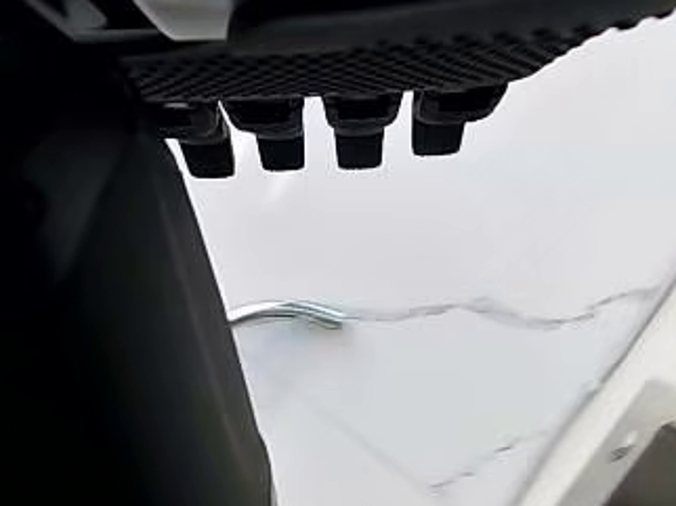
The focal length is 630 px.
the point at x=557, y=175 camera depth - 540 mm
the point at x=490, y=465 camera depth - 544 mm
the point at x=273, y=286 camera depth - 576 mm
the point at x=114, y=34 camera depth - 55 mm
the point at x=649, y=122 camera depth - 528 mm
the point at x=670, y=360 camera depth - 500 mm
